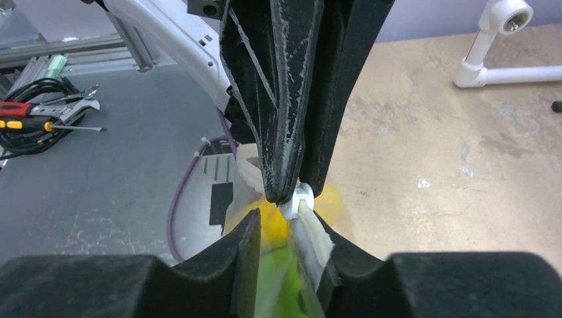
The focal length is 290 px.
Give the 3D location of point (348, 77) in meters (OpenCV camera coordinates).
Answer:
(0.021, -0.029, 0.099)

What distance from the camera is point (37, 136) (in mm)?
513

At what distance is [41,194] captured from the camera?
1.506 feet

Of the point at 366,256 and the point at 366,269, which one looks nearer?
the point at 366,269

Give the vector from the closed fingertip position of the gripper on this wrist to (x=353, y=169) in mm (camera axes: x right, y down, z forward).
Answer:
(104, -16, 291)

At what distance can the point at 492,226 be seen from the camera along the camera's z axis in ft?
1.219

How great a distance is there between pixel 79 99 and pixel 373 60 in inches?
22.74

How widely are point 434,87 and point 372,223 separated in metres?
0.294

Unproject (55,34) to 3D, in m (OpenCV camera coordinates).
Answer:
(-0.618, -0.344, 0.761)

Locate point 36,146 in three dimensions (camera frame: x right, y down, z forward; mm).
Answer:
(-441, -28, 501)

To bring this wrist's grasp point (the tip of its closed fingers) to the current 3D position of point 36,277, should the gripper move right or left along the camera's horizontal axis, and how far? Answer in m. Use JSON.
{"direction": "left", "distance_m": 0.027}

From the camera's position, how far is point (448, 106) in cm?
48.8

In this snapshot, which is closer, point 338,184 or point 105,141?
point 338,184

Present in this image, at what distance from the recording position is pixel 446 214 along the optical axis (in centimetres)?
38.6

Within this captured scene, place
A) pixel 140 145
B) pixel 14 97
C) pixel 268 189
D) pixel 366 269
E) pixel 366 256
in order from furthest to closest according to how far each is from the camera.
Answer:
1. pixel 14 97
2. pixel 140 145
3. pixel 268 189
4. pixel 366 256
5. pixel 366 269

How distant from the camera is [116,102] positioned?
561 mm

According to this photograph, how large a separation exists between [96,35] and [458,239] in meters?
0.942

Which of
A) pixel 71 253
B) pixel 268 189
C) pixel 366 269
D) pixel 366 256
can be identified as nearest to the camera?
pixel 366 269

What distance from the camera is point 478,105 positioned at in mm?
484

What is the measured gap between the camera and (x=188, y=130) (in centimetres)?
50.2

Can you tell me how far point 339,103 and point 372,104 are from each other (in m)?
0.435

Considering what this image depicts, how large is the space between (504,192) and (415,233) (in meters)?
0.145

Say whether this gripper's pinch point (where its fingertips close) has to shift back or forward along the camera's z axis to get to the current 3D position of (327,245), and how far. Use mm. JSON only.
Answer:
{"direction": "back", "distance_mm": 59}

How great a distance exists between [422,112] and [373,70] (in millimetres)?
131

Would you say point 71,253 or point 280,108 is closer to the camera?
point 280,108

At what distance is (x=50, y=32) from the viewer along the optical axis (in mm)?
760

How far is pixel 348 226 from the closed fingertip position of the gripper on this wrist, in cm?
26.4
